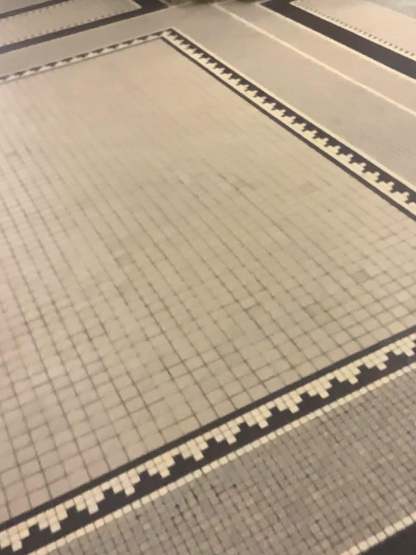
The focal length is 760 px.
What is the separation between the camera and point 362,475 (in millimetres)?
1568

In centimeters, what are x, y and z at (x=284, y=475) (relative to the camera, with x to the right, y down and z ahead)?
(16, 41, 160)

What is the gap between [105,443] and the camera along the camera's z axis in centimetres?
175

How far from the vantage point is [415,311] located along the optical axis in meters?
1.93

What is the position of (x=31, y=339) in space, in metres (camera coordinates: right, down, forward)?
(-0.47, 0.17, 2.08)

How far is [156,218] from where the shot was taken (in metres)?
2.47

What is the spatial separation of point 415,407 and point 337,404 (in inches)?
6.8

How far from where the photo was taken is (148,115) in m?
3.10

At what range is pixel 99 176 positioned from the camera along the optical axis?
9.06ft

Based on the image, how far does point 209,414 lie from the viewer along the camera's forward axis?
177 cm

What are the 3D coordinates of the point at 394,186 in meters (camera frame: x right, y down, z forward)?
(0.60, -0.29, 2.40)

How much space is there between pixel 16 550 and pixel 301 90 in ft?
7.01

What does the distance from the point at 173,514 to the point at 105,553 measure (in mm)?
149

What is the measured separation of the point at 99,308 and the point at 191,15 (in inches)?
94.5

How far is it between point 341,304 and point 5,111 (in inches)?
78.0

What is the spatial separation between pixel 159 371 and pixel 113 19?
2851mm

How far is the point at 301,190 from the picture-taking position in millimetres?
2477

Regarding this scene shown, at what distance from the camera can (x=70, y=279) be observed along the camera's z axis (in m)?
2.27
